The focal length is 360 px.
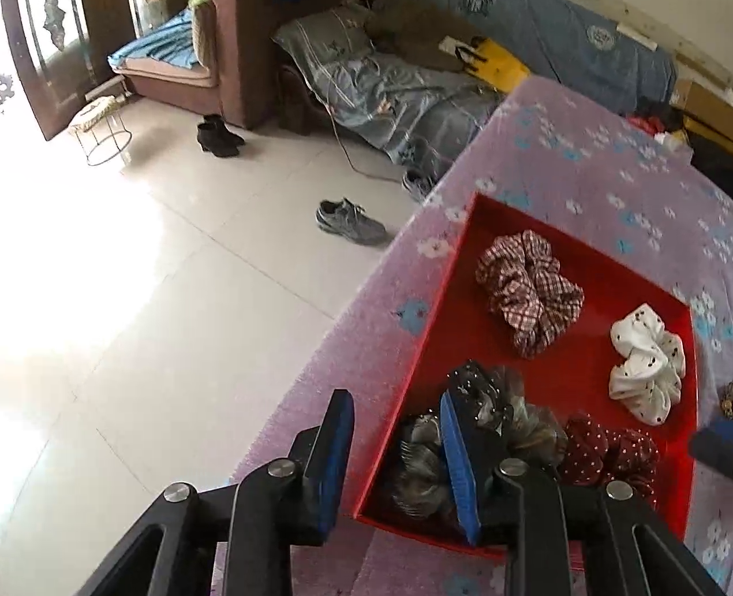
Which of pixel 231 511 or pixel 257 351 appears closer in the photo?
pixel 231 511

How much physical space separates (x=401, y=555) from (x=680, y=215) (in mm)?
542

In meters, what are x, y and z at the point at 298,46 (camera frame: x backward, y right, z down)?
(-1.190, -0.310, -1.043)

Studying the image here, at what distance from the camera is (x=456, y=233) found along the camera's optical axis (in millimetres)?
283

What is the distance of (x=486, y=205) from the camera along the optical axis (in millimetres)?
256

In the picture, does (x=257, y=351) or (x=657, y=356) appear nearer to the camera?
(x=657, y=356)

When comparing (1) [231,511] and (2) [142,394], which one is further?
(2) [142,394]

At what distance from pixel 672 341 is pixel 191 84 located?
6.911ft

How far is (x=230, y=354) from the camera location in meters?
1.034

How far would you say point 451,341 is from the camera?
0.226 meters

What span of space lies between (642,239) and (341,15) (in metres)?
1.641

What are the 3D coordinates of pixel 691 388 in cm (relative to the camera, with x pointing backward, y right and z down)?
(-19.1, 26.3, 7.3)

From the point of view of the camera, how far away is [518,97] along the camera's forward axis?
444 mm

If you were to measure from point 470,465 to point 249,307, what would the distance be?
3.665 feet

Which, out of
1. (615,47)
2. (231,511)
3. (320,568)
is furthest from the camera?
(615,47)

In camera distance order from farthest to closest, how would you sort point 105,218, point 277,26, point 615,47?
1. point 105,218
2. point 277,26
3. point 615,47

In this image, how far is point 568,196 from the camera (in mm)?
331

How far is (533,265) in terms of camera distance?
0.758ft

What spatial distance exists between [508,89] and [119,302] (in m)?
1.682

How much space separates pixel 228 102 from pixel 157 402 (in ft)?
4.526

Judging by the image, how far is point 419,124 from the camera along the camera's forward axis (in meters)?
1.145

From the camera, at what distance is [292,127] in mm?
1588

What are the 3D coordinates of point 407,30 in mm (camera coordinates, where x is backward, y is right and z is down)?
(-1257, 150, -1202)
